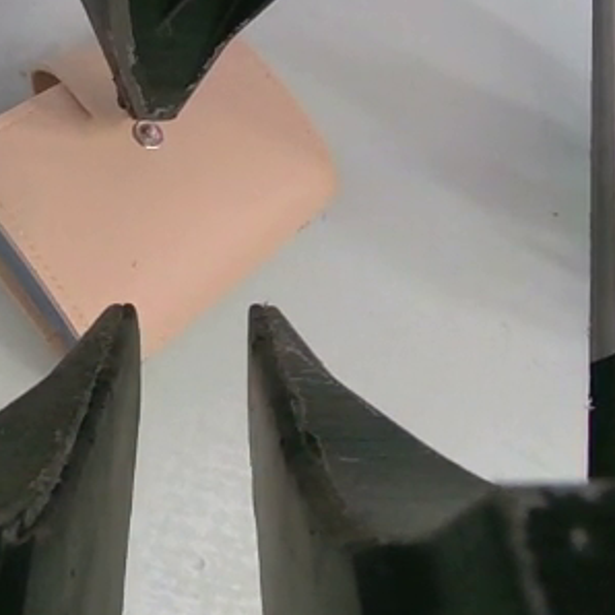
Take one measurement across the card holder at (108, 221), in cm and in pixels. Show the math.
Physical span ≈ 8.0 cm
Edge pixels: (44, 65), (228, 287)
Span in the image = √((228 − 44)² + (287 − 65)²) = 288 px
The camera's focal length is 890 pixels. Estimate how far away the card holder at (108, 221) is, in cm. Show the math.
Depth = focal length × physical span ÷ span in the image = 890 × 8.0 ÷ 288 = 24.7 cm
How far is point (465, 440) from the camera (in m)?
0.282
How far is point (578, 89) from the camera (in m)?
0.381
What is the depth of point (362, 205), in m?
0.301
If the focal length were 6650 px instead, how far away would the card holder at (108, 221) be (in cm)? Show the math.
Depth = focal length × physical span ÷ span in the image = 6650 × 8.0 ÷ 288 = 184.7 cm
